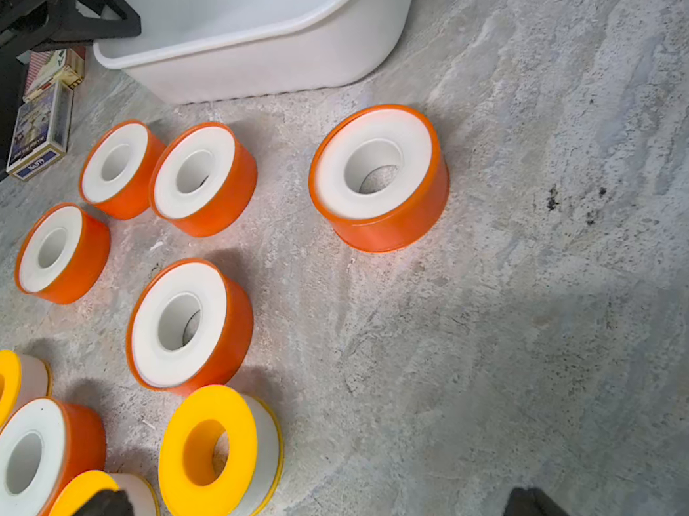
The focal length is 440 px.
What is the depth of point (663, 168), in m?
0.185
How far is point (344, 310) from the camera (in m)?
0.225
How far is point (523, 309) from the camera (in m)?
0.187
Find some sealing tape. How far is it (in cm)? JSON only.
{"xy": [60, 261], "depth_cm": 31.0}
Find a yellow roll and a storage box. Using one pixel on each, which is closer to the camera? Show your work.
Yellow roll: at (205, 499), depth ≈ 19.4 cm
Storage box: at (43, 120), depth ≈ 42.6 cm
Compare the depths: 19.4 < 42.6
Closer to the camera: yellow roll
